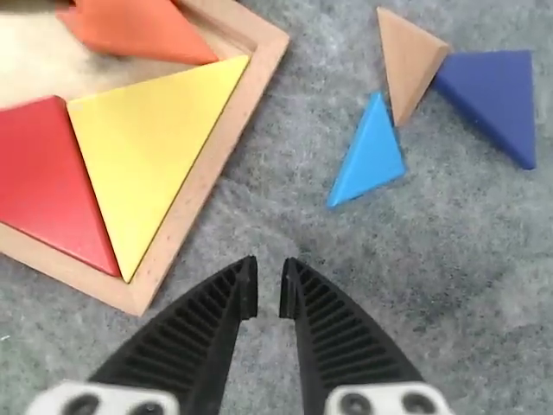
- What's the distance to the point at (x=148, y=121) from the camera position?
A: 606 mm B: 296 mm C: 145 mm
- C
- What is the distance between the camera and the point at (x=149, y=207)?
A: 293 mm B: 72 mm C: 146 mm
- C
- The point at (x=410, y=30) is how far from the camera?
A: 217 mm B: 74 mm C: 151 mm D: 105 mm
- C
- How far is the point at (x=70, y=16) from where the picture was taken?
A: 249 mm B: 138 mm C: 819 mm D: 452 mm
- B
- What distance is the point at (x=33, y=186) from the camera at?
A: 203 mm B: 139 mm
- B
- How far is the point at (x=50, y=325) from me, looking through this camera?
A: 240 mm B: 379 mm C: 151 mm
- C
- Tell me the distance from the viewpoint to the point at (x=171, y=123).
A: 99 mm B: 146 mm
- B
